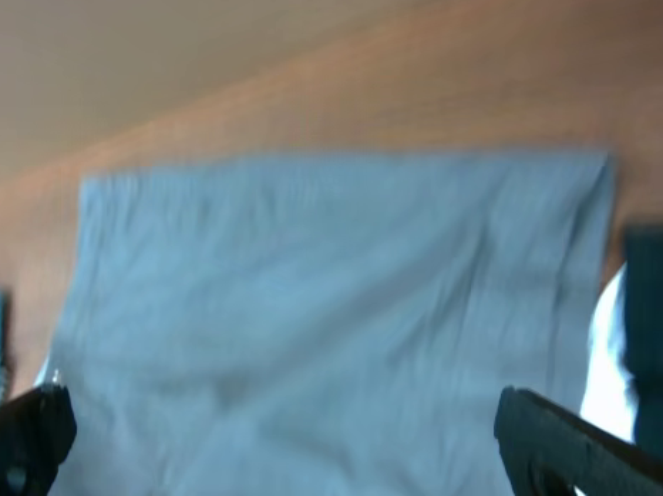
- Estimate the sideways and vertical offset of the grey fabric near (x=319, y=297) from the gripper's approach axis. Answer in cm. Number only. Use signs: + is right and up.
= [2.7, -12.8]
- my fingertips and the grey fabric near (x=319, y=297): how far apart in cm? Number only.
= 28.2
